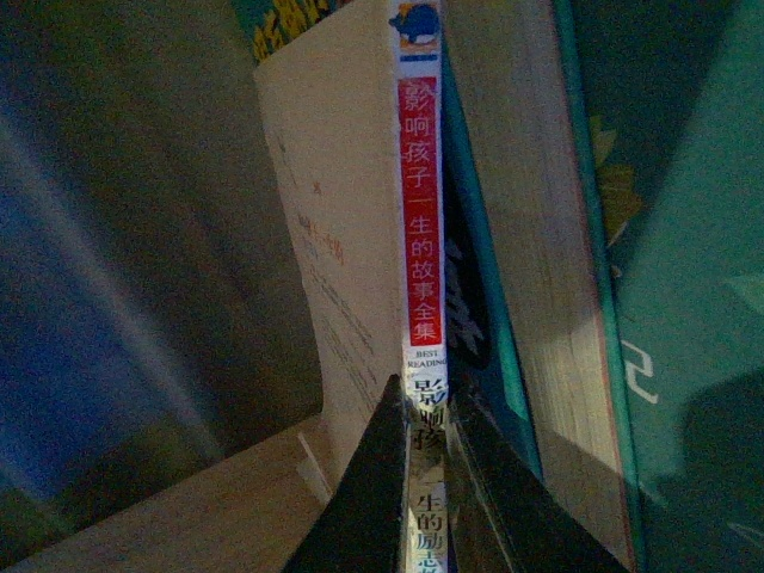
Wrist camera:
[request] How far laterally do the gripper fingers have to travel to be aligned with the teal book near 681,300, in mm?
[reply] Right: 47 mm.
